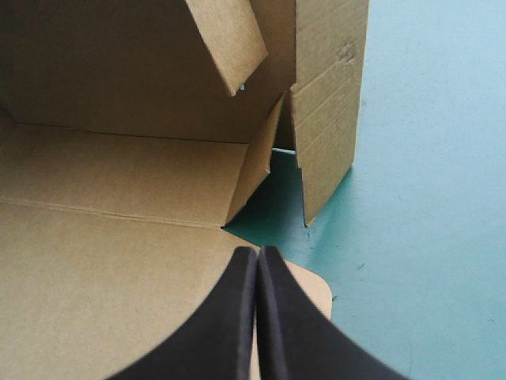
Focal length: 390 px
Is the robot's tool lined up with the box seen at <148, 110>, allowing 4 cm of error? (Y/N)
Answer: N
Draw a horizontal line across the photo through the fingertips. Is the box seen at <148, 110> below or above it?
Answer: above
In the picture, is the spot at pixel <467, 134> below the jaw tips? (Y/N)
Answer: N
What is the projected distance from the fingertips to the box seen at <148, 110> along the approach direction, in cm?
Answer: 28.4
